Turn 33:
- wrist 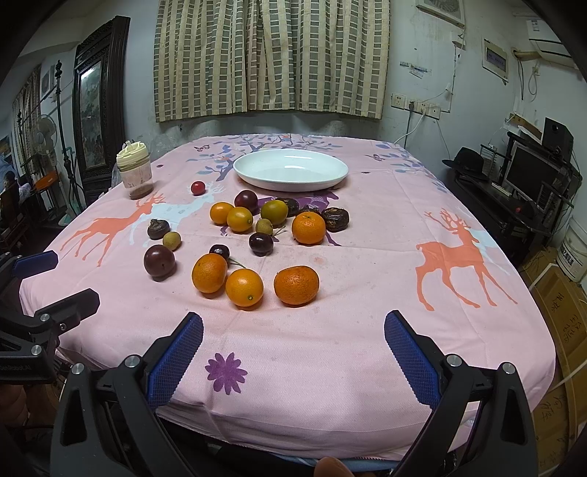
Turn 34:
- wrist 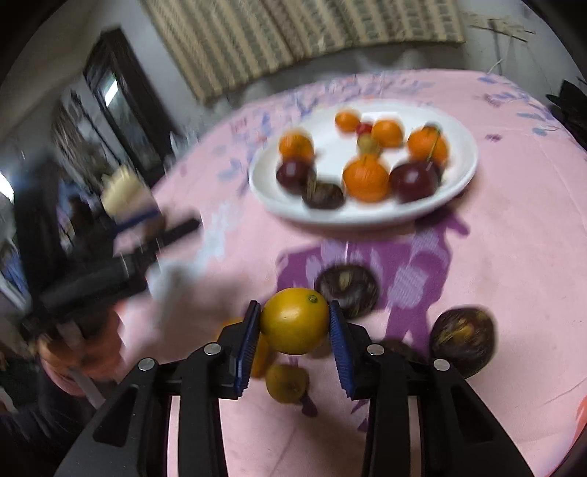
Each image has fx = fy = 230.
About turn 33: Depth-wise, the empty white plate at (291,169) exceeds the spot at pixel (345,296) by 29.9 cm.
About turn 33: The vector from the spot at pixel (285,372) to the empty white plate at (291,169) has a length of 46.8 cm.
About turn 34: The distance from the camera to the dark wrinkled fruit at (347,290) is 13.9 cm.
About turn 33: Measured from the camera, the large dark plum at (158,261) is 23.0 cm away.
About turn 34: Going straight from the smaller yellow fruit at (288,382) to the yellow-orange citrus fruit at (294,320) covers 4.4 cm.
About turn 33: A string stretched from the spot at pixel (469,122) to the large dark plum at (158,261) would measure 173.4 cm.
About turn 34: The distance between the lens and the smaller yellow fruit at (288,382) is 11.4 cm.
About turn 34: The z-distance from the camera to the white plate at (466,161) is 15.3 cm.
